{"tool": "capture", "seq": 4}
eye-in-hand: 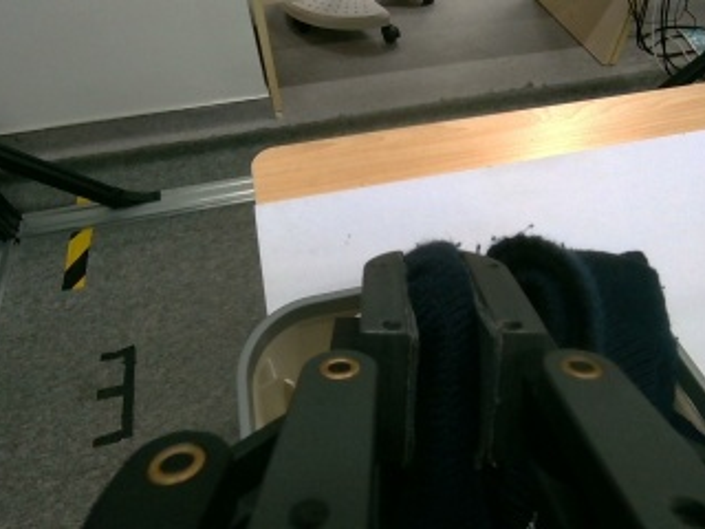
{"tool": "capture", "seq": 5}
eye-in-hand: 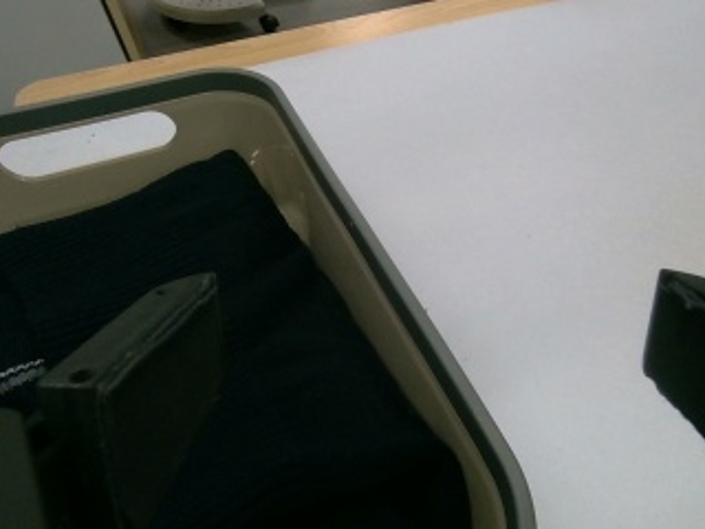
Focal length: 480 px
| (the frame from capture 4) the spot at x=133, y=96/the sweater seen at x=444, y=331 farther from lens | the spot at x=133, y=96 |
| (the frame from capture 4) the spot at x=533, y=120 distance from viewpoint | 0.48 metres |
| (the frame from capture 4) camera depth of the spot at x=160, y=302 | 1.08 metres |
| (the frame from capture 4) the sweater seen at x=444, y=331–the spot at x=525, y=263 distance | 0.04 metres |
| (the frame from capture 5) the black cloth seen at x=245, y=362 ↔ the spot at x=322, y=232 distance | 0.07 metres |
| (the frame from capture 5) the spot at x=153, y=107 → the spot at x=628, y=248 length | 0.28 metres |
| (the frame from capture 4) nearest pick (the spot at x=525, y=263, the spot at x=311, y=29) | the spot at x=525, y=263 |
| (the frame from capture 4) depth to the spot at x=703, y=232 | 0.36 metres |
